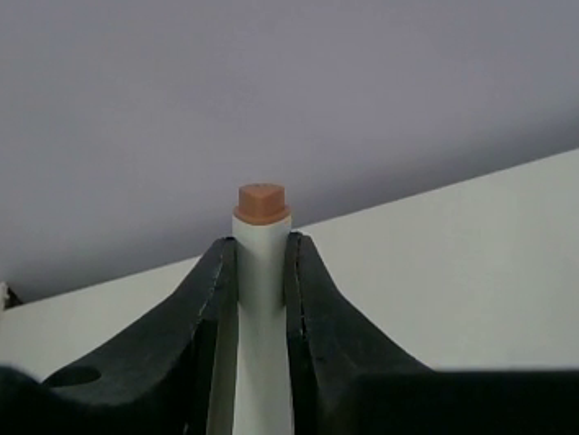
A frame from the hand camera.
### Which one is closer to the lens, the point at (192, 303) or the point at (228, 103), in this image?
Between the point at (192, 303) and the point at (228, 103), the one that comes first in depth is the point at (192, 303).

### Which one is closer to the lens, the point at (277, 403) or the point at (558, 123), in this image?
Between the point at (277, 403) and the point at (558, 123), the one that comes first in depth is the point at (277, 403).

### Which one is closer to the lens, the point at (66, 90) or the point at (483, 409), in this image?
Between the point at (66, 90) and the point at (483, 409), the one that comes first in depth is the point at (483, 409).

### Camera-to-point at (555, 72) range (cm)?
The point at (555, 72) is at a depth of 40.7 cm.

